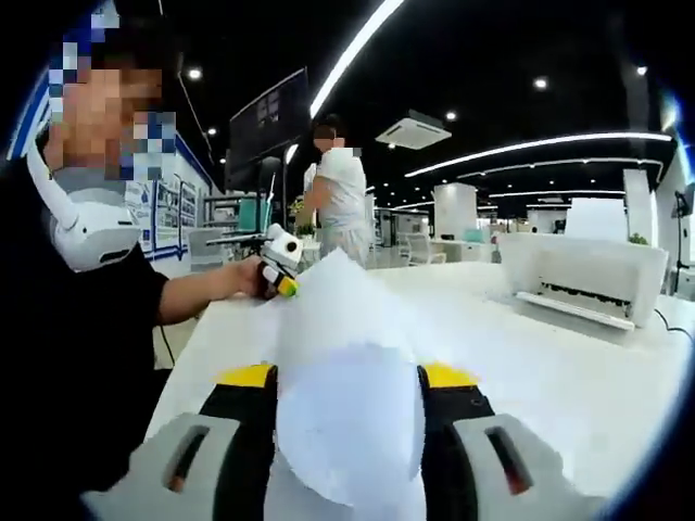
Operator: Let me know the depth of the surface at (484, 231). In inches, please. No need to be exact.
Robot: The depth of the surface at (484, 231) is 156 in.
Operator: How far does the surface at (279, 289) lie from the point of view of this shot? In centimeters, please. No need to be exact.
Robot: The distance from the camera to the surface at (279, 289) is 40 cm.
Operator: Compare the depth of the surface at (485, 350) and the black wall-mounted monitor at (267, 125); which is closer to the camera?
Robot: Depth-wise, of the surface at (485, 350) and the black wall-mounted monitor at (267, 125), the nearer is the surface at (485, 350).
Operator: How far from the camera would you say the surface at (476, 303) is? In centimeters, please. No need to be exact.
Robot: The surface at (476, 303) lies at roughly 41 cm from the camera.
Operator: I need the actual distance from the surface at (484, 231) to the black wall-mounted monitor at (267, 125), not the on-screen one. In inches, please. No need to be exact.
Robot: The Euclidean distance from the surface at (484, 231) to the black wall-mounted monitor at (267, 125) measures 173 in.
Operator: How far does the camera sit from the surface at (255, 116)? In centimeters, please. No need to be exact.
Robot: The surface at (255, 116) sits 88 cm from the camera.
